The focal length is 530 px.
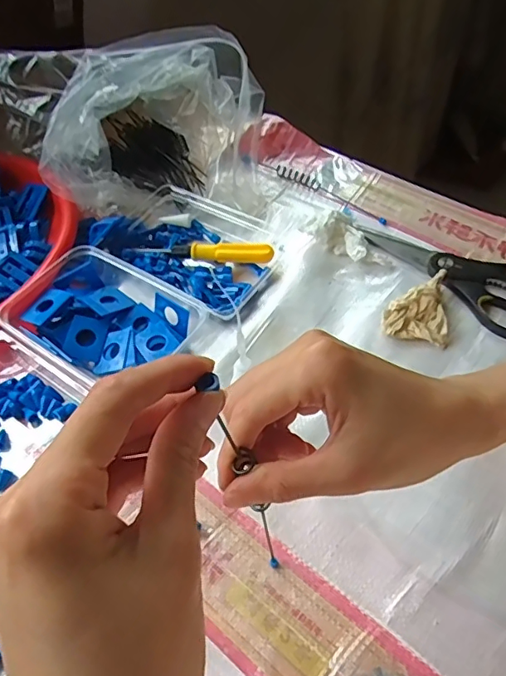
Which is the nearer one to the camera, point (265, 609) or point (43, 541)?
point (43, 541)

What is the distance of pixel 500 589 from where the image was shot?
0.337 m

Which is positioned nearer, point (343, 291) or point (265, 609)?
point (265, 609)

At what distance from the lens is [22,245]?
551 millimetres

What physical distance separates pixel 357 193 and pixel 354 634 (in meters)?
0.436

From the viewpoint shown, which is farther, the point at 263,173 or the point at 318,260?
the point at 263,173

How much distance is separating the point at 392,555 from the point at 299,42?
1.509 meters

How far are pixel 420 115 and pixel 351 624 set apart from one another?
165.1 cm

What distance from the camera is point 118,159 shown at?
0.655 meters

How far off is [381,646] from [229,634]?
0.308ft

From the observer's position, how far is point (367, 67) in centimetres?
152.5

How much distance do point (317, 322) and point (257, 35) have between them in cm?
132.9

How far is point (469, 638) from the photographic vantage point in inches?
12.69

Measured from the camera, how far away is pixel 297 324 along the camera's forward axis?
0.481 meters

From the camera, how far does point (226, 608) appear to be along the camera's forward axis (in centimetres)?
34.2

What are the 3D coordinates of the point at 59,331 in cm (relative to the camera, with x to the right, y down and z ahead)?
(-17.6, -0.6, 47.8)

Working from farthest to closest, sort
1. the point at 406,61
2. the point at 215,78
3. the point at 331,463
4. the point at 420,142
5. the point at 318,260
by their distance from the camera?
the point at 420,142, the point at 406,61, the point at 215,78, the point at 318,260, the point at 331,463

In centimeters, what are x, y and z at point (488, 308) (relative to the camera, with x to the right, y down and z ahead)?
(21.5, -2.7, 48.2)

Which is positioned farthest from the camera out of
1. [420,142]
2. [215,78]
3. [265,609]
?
[420,142]

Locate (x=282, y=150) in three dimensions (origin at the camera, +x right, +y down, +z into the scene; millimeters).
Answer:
(37, -233, 656)

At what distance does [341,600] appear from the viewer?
1.114 ft

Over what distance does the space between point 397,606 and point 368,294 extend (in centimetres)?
26.9

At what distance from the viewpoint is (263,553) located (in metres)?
0.362
